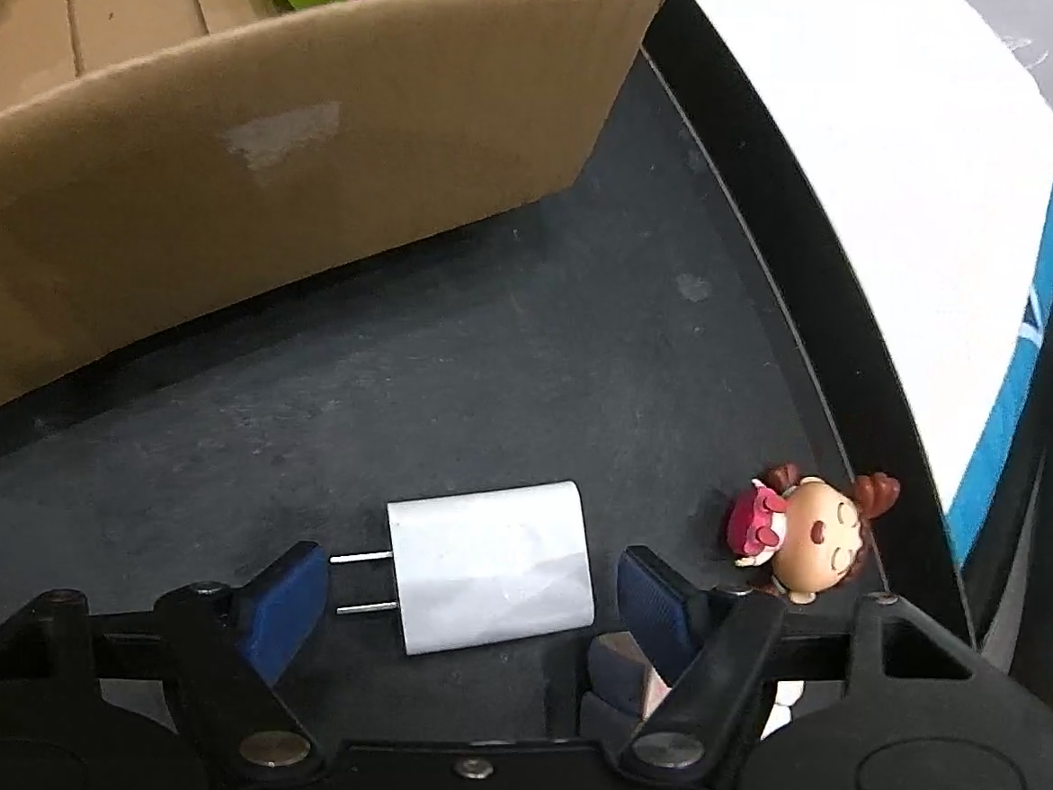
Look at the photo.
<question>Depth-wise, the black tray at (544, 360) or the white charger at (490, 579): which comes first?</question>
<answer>white charger</answer>
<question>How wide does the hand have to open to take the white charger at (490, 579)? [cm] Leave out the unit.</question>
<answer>4.8</answer>
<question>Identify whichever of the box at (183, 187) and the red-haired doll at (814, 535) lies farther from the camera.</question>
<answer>red-haired doll</answer>
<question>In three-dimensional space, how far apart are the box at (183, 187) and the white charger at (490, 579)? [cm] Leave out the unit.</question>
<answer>11.0</answer>
